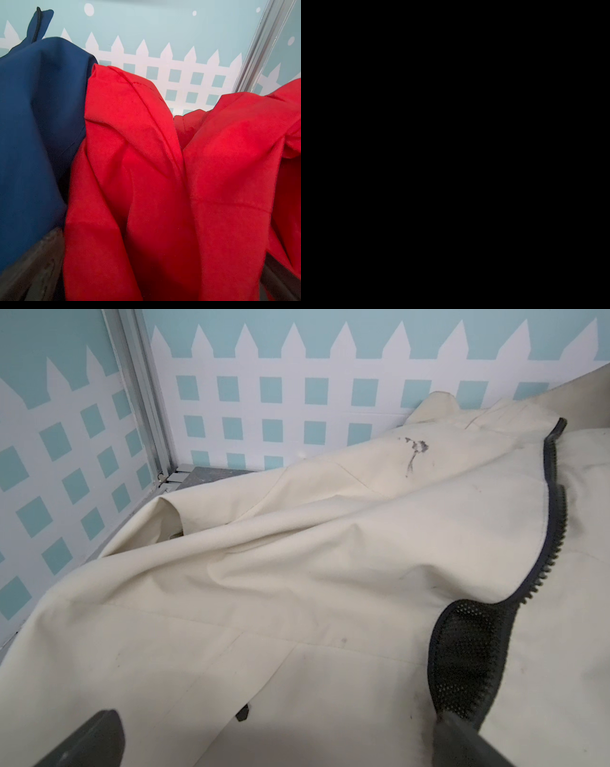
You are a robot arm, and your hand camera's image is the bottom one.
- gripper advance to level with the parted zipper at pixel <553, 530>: 8.1 centimetres.
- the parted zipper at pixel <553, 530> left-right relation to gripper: Right.
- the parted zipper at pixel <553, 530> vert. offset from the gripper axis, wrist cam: Up: 2.5 centimetres.
